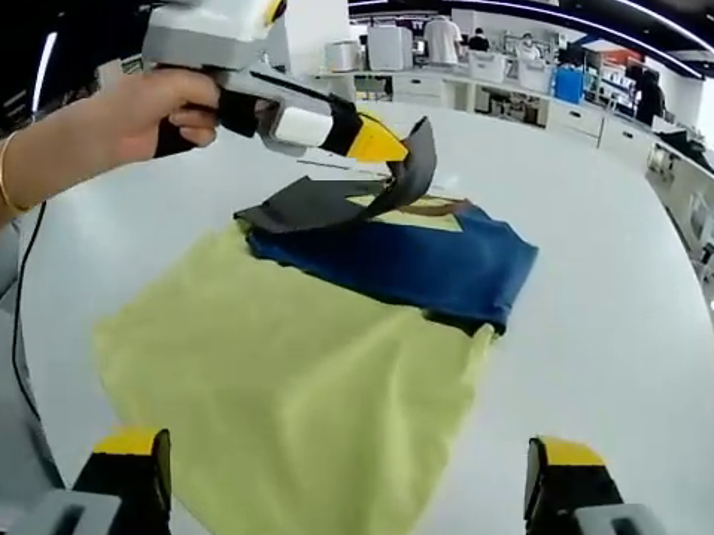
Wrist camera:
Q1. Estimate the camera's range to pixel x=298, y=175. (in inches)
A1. Approximately 20.1 in.

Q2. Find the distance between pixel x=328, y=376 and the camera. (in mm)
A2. Approximately 216 mm.

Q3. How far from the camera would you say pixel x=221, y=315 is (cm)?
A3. Approximately 26.9 cm.

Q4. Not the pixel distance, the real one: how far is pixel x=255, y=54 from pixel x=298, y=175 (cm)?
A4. Approximately 37.5 cm.

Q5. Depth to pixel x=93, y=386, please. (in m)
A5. Approximately 0.203 m.

